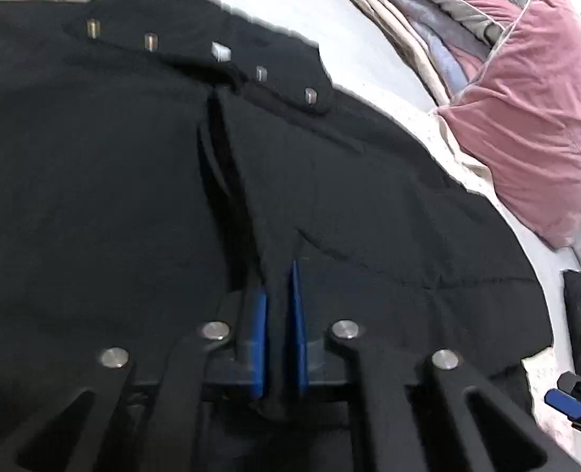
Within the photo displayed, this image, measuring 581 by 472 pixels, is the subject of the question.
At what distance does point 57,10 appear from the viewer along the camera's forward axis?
0.503 ft

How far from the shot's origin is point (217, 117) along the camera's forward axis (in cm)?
18.4

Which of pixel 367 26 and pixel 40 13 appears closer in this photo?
pixel 40 13

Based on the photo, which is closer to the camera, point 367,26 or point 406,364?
point 406,364

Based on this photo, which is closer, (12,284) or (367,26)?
(12,284)

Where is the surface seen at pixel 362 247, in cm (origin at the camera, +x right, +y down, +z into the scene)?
(4.3, 0.7, 19.3)

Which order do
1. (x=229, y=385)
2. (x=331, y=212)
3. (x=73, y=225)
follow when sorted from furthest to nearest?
(x=331, y=212) → (x=73, y=225) → (x=229, y=385)

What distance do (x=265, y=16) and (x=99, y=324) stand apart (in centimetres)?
44.2

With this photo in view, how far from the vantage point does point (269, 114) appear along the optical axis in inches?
8.37

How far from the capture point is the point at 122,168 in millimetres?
144

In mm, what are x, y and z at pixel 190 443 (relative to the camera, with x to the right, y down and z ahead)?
(-17, 38, 49)

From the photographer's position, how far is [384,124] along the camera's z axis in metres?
0.300

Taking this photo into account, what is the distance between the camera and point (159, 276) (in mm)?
133

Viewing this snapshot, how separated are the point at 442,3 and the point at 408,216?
721mm

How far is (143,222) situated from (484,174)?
0.548 m

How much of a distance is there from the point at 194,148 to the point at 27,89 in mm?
108

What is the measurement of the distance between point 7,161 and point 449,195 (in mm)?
338

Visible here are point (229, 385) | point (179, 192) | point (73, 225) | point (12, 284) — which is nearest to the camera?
point (229, 385)

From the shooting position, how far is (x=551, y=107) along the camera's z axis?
372 mm

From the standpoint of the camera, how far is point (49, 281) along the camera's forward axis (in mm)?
104

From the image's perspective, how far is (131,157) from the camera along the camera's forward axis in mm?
149

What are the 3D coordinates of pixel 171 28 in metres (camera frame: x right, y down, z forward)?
(-0.096, -0.163, 0.210)

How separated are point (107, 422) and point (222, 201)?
5.13 inches
